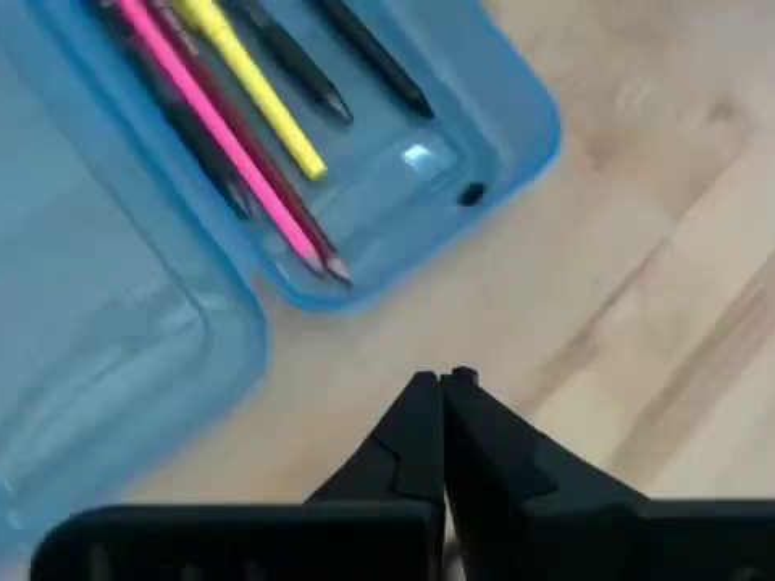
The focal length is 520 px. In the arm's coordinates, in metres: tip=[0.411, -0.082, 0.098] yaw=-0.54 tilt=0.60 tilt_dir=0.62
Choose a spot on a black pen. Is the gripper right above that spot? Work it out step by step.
Black pen: pixel (414, 96)
Going straight down, the gripper lands at: (341, 392)
Error right in the picture ≈ 0.028 m
Error up in the picture ≈ 0.128 m
Picture right, in the arm's axes = (cos(yaw), sin(yaw)) = (cos(-0.54), sin(-0.54)) = (0.858, -0.514)
Picture up, in the arm's axes = (-sin(yaw), cos(yaw)) = (0.514, 0.858)
Move = error right * picture right + error up * picture up = 0.028 * (0.858, -0.514) + 0.128 * (0.514, 0.858) = (0.090, 0.095) m
Goal = tip + move = (0.411, -0.082) + (0.090, 0.095) = (0.501, 0.013) m
Length of the move = sqrt(0.090^2 + 0.095^2) = 0.131 m
Lined up (within 0.02 m)? 0.131 >= 0.02, so no
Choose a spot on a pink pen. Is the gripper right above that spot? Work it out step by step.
Pink pen: pixel (150, 37)
Going straight down, the gripper lands at: (341, 392)
Error right in the picture ≈ -0.080 m
Error up in the picture ≈ 0.136 m
Picture right, in the arm's axes = (cos(yaw), sin(yaw)) = (cos(-0.54), sin(-0.54)) = (0.858, -0.514)
Picture up, in the arm's axes = (-sin(yaw), cos(yaw)) = (0.514, 0.858)
Move = error right * picture right + error up * picture up = -0.080 * (0.858, -0.514) + 0.136 * (0.514, 0.858) = (0.001, 0.158) m
Goal = tip + move = (0.411, -0.082) + (0.001, 0.158) = (0.412, 0.076) m
Length of the move = sqrt(0.001^2 + 0.158^2) = 0.158 m
Lined up (within 0.02 m)? 0.158 >= 0.02, so no
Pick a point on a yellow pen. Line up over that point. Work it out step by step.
Yellow pen: pixel (215, 31)
Going straight down, the gripper lands at: (341, 392)
Error right in the picture ≈ -0.057 m
Error up in the picture ≈ 0.143 m
Picture right, in the arm's axes = (cos(yaw), sin(yaw)) = (cos(-0.54), sin(-0.54)) = (0.858, -0.514)
Picture up, in the arm's axes = (-sin(yaw), cos(yaw)) = (0.514, 0.858)
Move = error right * picture right + error up * picture up = -0.057 * (0.858, -0.514) + 0.143 * (0.514, 0.858) = (0.025, 0.152) m
Goal = tip + move = (0.411, -0.082) + (0.025, 0.152) = (0.436, 0.070) m
Length of the move = sqrt(0.025^2 + 0.152^2) = 0.154 m
Lined up already (within 0.02 m)? 0.154 >= 0.02, so no
